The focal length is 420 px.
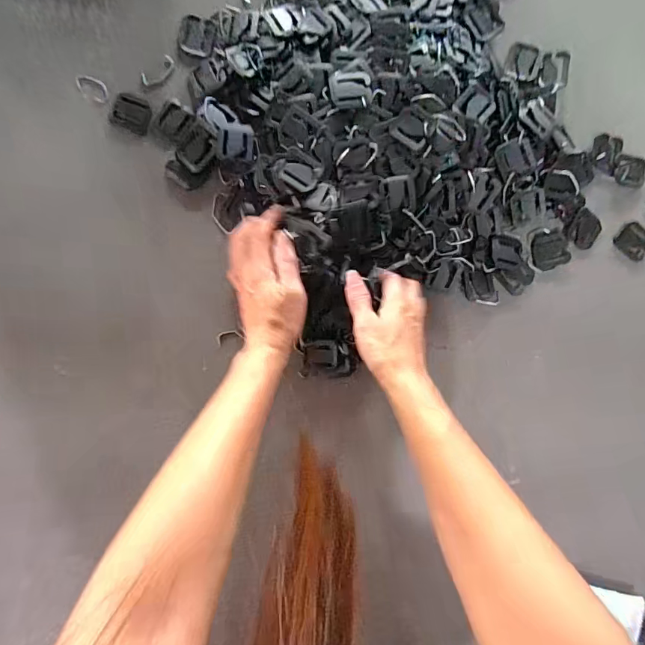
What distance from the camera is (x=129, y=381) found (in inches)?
17.58

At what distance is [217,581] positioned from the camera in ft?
0.857

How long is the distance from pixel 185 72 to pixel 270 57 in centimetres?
8.9

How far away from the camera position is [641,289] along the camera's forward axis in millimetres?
469

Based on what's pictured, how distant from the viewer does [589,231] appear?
1.518ft

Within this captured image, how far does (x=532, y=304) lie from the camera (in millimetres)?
459

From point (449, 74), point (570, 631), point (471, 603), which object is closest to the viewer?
point (570, 631)

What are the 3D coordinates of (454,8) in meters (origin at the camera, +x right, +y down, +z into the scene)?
(0.138, -0.327, 0.439)

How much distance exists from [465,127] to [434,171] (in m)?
0.050

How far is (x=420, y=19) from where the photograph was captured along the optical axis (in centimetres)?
43.4

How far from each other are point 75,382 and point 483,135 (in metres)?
0.482

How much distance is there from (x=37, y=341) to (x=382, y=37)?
45.9 centimetres

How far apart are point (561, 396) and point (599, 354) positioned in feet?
0.206

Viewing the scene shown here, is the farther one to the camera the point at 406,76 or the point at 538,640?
the point at 406,76

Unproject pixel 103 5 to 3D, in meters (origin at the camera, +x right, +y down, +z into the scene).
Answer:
(-0.229, -0.331, 0.441)

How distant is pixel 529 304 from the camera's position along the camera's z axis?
0.459 metres

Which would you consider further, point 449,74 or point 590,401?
point 590,401

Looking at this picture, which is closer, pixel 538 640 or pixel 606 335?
pixel 538 640

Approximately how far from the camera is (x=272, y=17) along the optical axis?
421 millimetres

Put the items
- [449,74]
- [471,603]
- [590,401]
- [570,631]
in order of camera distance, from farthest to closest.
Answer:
[590,401] > [449,74] > [471,603] > [570,631]

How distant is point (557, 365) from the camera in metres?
0.459

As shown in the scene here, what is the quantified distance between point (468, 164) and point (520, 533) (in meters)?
0.327

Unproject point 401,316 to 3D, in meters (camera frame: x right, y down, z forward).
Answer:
(0.068, -0.006, 0.365)
